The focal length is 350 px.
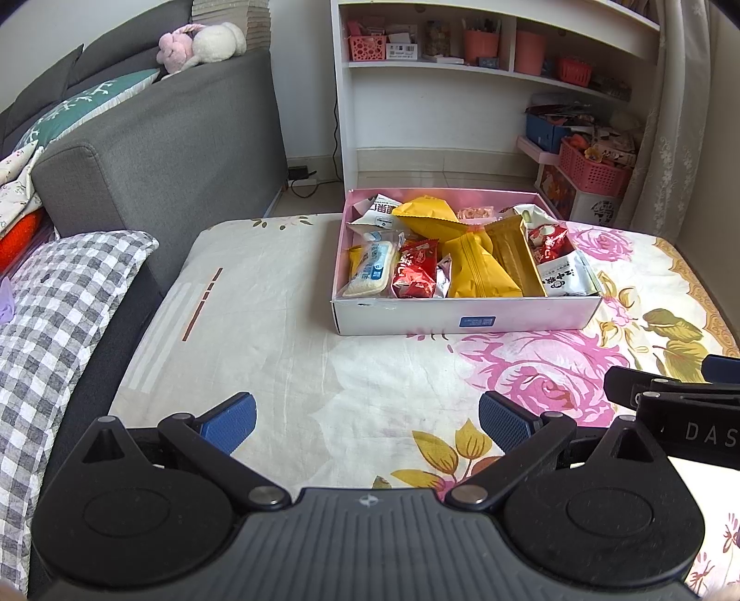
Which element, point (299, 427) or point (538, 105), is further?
point (538, 105)

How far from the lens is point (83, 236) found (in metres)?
0.351

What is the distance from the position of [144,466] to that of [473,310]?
27.0 cm

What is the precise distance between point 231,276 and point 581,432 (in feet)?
1.247

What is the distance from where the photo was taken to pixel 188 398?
0.907 ft

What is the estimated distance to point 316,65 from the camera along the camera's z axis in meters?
0.908

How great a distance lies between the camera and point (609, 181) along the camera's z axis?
790 millimetres

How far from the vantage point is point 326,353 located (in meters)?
0.307

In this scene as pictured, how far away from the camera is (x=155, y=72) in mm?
560

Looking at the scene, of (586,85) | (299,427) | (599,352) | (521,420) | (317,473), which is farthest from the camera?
(586,85)

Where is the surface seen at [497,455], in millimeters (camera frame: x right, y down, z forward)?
(100, 108, 234)

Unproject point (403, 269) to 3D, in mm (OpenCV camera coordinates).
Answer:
(32, -39, 297)

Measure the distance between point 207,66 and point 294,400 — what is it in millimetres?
721

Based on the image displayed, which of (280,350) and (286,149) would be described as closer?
(280,350)

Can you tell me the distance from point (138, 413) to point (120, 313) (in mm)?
168

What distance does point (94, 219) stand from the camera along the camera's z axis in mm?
377

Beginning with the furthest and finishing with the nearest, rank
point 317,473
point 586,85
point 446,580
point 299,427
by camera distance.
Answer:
point 586,85 → point 299,427 → point 317,473 → point 446,580

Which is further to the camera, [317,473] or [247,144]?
[247,144]

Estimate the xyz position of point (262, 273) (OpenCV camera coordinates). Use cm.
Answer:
(-12.0, -4.7, 38.0)

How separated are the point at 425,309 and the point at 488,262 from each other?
0.264 feet

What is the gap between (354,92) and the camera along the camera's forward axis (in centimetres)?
101.4

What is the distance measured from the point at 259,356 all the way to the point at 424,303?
15.6 cm

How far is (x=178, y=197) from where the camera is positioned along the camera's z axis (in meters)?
0.513
